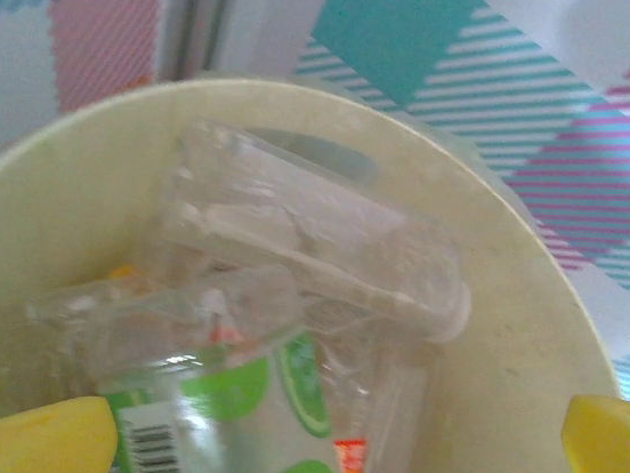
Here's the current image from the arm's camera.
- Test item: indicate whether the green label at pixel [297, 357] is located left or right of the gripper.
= left
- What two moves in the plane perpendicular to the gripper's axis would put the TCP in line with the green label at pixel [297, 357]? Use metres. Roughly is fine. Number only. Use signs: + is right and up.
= -0.01, -0.02
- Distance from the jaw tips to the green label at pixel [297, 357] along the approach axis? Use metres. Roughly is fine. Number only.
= 0.04
